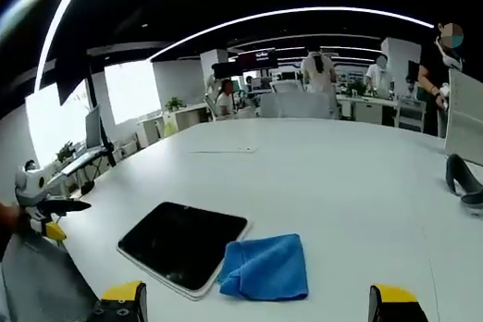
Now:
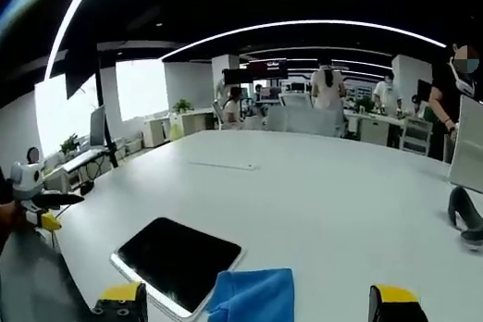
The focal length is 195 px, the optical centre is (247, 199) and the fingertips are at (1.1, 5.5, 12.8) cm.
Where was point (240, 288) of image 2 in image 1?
[250, 255]
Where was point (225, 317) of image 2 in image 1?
[237, 285]
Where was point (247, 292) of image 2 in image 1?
[258, 258]
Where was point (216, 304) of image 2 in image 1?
[228, 273]
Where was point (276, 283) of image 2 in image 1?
[285, 248]
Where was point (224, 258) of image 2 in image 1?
[231, 232]
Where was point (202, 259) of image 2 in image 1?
[209, 235]
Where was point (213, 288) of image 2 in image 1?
[222, 259]
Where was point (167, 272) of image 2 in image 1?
[174, 252]
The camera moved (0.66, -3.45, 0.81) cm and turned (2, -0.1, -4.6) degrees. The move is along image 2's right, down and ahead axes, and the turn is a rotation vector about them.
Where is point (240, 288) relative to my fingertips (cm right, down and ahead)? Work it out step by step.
In image 1: (250, 255)
Lens distortion: too large to triangulate
Depth by eye ~ 25.3 cm
Right of the camera ~ -0.9 cm
Down from the camera ~ 12.4 cm
Offset = (right, down, depth) - fingertips = (-0.9, 12.4, 25.3) - (1.1, 5.5, 12.8) = (-2.0, 6.9, 12.5) cm
Would closing now pinch that exact spot? no
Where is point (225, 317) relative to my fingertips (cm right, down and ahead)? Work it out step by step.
In image 1: (237, 285)
Lens distortion: too large to triangulate
Depth by eye ~ 20.7 cm
Right of the camera ~ -2.7 cm
Down from the camera ~ 14.6 cm
Offset = (right, down, depth) - fingertips = (-2.7, 14.6, 20.7) - (1.1, 5.5, 12.8) = (-3.8, 9.1, 7.9) cm
Would closing now pinch that exact spot? no
